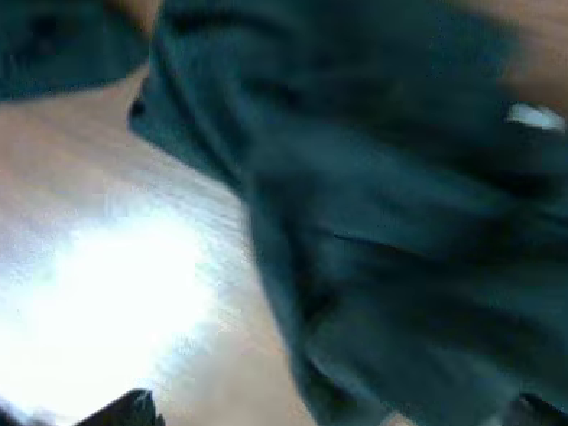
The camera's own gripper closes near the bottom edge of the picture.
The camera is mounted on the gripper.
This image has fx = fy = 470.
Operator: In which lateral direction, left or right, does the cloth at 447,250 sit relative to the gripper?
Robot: Right
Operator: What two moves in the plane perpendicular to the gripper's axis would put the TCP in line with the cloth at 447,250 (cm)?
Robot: Right: 6.1 centimetres, down: 3.5 centimetres
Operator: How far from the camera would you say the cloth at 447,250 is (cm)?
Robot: 24.9 centimetres
